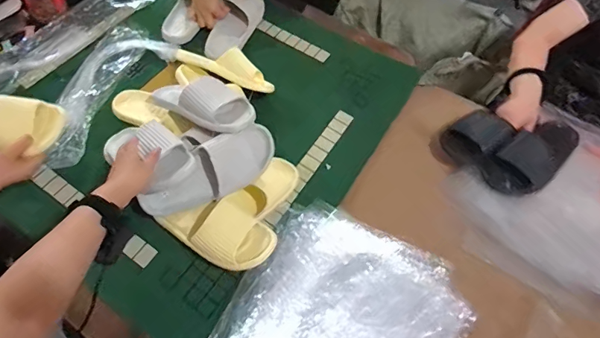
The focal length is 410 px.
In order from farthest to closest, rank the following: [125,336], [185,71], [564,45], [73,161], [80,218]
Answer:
[564,45], [185,71], [73,161], [125,336], [80,218]

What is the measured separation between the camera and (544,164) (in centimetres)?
86.8

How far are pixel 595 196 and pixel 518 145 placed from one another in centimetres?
19.1

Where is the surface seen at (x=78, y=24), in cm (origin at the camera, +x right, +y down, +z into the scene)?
(-53.9, -35.1, 94.6)

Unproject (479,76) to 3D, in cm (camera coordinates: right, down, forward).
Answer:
(52.5, -27.6, 126.9)

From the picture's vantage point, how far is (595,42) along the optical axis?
3.383 feet

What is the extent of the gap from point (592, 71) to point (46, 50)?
130.9 cm

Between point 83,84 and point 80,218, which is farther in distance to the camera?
point 83,84

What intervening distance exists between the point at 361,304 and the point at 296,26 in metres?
0.711

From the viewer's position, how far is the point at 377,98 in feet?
3.209

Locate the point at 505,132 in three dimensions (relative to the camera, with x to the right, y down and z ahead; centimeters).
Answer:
(42.7, -7.9, 91.0)

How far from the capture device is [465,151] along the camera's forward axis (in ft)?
3.078

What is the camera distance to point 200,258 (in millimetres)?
753

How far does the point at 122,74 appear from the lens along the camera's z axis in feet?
2.973

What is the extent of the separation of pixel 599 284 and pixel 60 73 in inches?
46.97

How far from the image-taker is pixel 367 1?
3.979 ft

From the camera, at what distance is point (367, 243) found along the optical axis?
0.812 metres

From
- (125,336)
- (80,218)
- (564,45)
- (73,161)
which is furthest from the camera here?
(564,45)

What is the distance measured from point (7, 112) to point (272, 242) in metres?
0.524

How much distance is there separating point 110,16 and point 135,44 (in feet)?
0.382

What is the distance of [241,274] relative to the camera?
73.4cm

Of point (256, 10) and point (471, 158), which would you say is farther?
point (256, 10)

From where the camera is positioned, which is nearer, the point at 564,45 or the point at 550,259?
the point at 550,259
